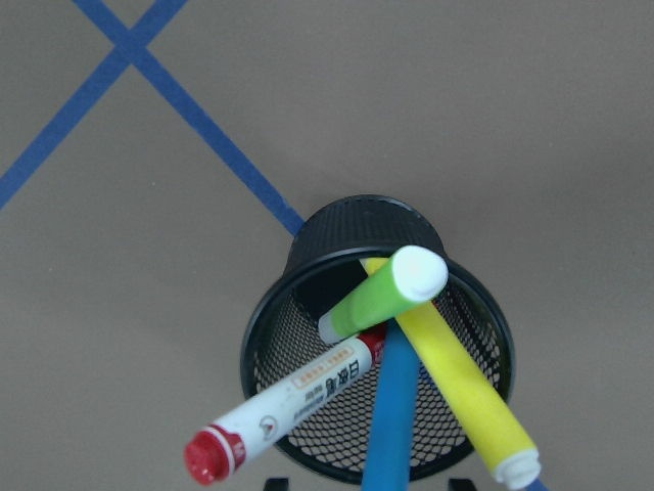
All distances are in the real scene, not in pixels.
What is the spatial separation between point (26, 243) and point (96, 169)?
0.196 feet

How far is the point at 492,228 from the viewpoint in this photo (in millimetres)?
237

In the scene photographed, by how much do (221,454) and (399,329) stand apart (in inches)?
3.41

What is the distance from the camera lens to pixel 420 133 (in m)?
0.225

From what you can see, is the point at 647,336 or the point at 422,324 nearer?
the point at 422,324

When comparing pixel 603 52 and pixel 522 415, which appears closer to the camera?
pixel 603 52

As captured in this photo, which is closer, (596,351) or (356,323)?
(356,323)

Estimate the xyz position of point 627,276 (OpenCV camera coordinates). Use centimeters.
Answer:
(15.4, 1.7, 24.1)

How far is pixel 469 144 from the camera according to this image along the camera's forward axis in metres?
0.225

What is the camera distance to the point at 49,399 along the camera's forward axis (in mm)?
279

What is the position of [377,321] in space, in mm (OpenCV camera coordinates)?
(18, 27, 165)

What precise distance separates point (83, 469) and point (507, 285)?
0.277 metres

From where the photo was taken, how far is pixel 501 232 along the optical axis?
23.7 cm

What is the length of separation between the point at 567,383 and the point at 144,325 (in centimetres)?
23.6

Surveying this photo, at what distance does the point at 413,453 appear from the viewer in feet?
0.571

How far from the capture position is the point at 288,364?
0.661 feet

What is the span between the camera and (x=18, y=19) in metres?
0.218
